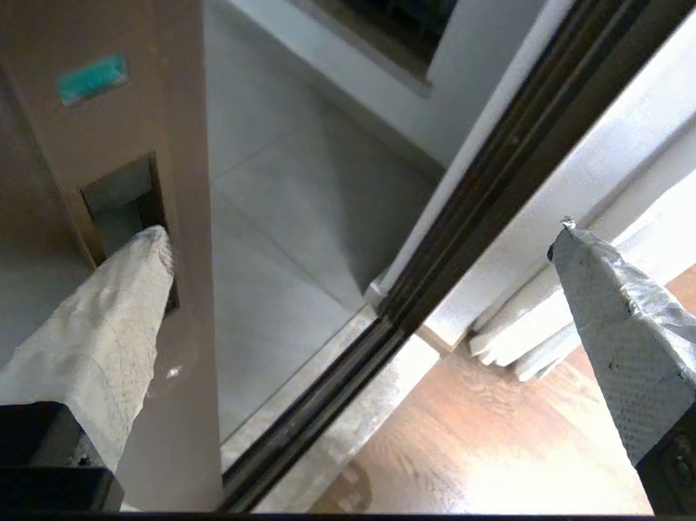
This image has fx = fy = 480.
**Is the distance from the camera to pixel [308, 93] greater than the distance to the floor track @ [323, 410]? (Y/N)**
Y

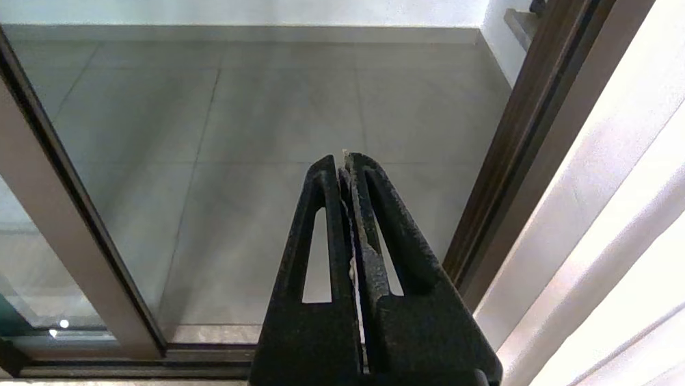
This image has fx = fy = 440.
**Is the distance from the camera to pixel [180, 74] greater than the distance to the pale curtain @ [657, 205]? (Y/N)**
Y

